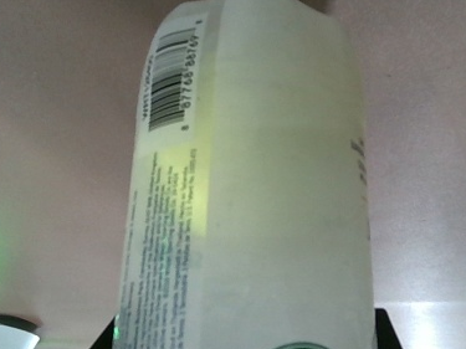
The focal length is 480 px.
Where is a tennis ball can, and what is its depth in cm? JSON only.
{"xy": [249, 268], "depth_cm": 11.0}
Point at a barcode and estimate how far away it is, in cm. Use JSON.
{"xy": [177, 76], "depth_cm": 13.1}
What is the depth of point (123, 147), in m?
0.279
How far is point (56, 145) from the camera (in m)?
0.281
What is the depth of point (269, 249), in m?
0.112
